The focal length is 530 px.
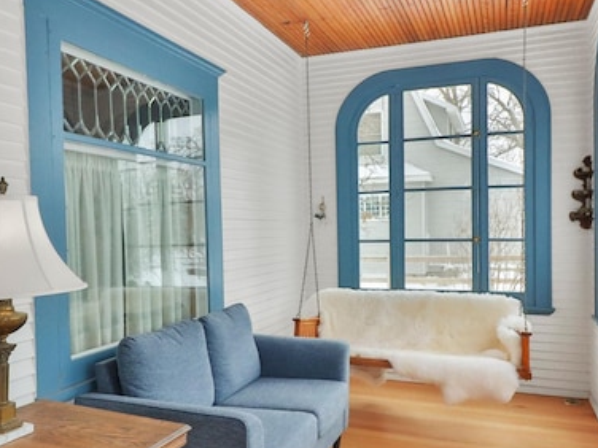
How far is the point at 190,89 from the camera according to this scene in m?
3.26

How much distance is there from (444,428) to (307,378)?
1.10 meters

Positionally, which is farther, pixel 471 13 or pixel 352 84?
pixel 352 84

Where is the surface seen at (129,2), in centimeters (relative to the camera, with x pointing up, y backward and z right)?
(114, -281, -87)

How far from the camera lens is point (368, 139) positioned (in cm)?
485

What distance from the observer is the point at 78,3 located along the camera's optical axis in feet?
8.06

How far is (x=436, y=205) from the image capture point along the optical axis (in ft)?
15.0

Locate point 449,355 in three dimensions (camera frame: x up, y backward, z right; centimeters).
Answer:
(-90, -356, 103)

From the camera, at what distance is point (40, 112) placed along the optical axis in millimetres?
2241

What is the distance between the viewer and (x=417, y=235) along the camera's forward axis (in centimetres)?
463

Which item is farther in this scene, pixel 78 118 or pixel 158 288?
pixel 158 288

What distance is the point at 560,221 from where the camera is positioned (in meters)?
4.19

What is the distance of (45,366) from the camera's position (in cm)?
221

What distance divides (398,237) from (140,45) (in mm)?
2721

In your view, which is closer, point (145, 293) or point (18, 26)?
point (18, 26)

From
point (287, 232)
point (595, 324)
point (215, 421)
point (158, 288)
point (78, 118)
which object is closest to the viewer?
point (215, 421)

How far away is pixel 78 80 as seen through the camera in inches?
98.3

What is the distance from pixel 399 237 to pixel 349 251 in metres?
0.49

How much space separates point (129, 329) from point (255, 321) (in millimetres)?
1395

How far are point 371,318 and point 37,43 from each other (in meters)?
2.84

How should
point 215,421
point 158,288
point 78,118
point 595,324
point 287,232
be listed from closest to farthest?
point 215,421
point 78,118
point 158,288
point 595,324
point 287,232

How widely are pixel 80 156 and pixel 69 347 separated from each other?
869 millimetres

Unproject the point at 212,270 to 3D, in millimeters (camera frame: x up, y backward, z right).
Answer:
(-306, -3406, -555)
